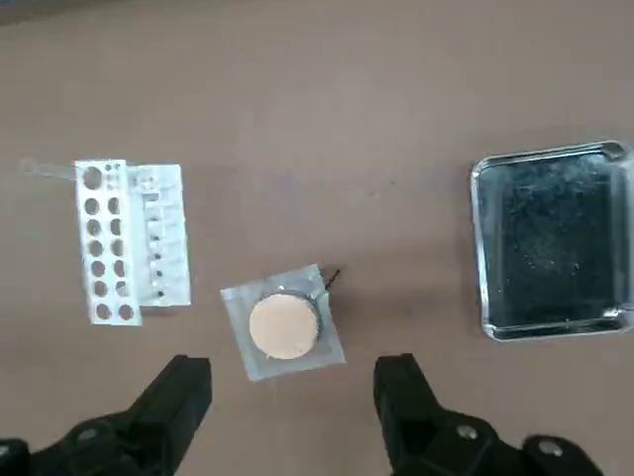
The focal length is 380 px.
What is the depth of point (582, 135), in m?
0.52
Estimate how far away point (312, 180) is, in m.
0.57
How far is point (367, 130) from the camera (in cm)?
54.8
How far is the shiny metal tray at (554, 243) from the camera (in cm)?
53.7
